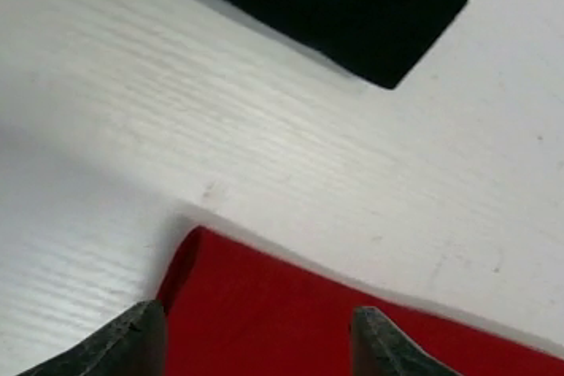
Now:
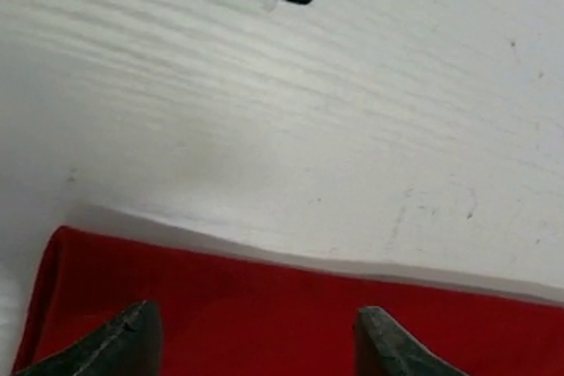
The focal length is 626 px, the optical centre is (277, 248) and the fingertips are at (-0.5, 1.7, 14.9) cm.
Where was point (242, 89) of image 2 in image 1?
[335, 146]
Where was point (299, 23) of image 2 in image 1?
[382, 104]
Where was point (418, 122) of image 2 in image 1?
[461, 189]
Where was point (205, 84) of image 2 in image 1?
[310, 139]
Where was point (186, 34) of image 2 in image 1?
[303, 102]
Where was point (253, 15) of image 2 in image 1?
[350, 94]
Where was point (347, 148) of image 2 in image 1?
[405, 201]
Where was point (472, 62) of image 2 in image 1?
[507, 148]
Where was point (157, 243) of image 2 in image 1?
[262, 251]
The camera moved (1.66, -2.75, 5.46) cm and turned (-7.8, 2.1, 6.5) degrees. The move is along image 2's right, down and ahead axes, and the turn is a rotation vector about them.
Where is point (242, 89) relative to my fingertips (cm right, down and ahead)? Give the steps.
In image 1: (335, 146)
Lens distortion: small
Corrected for the turn = (335, 146) rotated by (7.8, -2.1, -6.5) degrees = (296, 52)
Parallax in x = 296 − 242 = 54 px
Pixels from centre = 296 − 277 = 19 px
Depth = (focal length × move right − pixels from centre × move ahead) / parallax = (626 × 1.66 − 19 × 5.46) / 54 = (1039.16 − 103.74) / 54 = 935.42 / 54 = 17.3 cm
Right of the camera = (x − centre x) × depth / focal length = (242 − 277) × 17.3 / 626 = -1.0 cm
Down from the camera = (y − centre y) × depth / focal length = (89 − 248) × 17.3 / 626 = -4.4 cm
Offset = (right, down, depth) − fingertips = (-1.0, -4.4, 17.3) − (-0.5, 1.7, 14.9) = (-0.5, -6.1, 2.4) cm
Between the fingers? no
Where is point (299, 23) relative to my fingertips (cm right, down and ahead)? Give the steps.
In image 1: (382, 104)
Lens distortion: small
Corrected for the turn = (382, 104) rotated by (7.8, -2.1, -6.5) degrees = (340, 2)
Parallax in x = 340 − 299 = 41 px
Pixels from centre = 340 − 277 = 63 px
Depth = (focal length × move right − pixels from centre × move ahead) / parallax = (626 × 1.66 − 63 × 5.46) / 41 = (1039.16 − 343.98) / 41 = 695.18 / 41 = 17.0 cm
Right of the camera = (x − centre x) × depth / focal length = (299 − 277) × 17.0 / 626 = 0.6 cm
Down from the camera = (y − centre y) × depth / focal length = (23 − 248) × 17.0 / 626 = -6.1 cm
Offset = (right, down, depth) − fingertips = (0.6, -6.1, 17.0) − (-0.5, 1.7, 14.9) = (1.1, -7.8, 2.1) cm
Between the fingers? no
